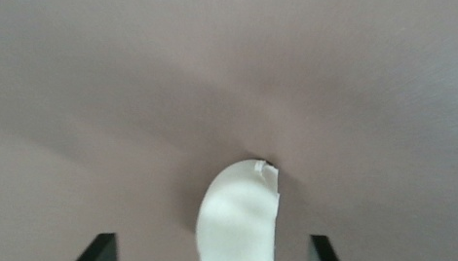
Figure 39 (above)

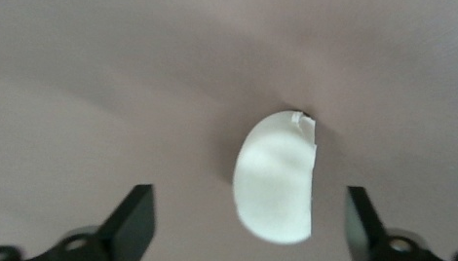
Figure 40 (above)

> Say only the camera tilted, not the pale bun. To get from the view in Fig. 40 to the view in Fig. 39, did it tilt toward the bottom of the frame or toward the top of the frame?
toward the top of the frame
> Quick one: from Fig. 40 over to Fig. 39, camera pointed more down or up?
up
